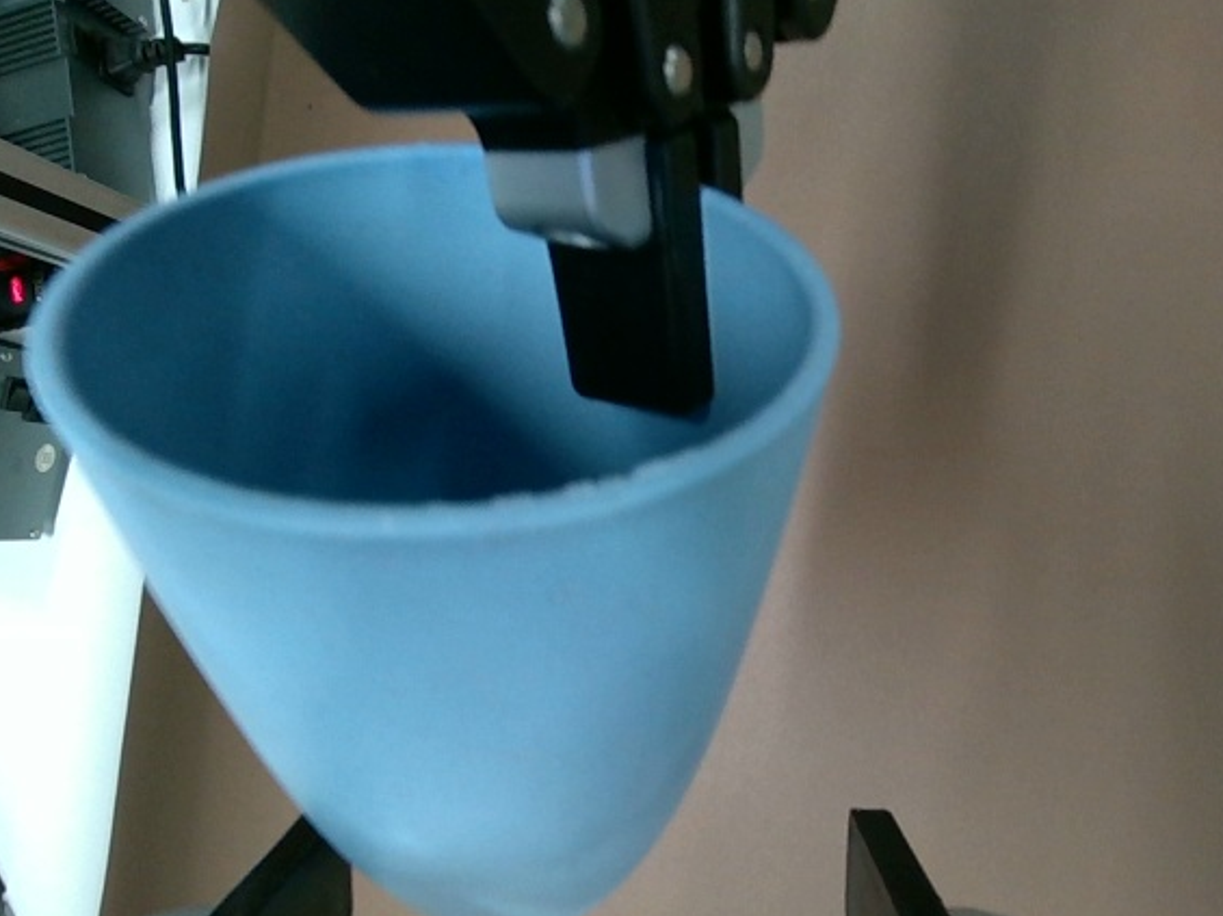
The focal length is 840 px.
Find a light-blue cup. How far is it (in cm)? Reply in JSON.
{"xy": [464, 587], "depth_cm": 9.1}
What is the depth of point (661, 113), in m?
0.116
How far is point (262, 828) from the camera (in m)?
0.456
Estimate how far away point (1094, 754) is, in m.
0.367
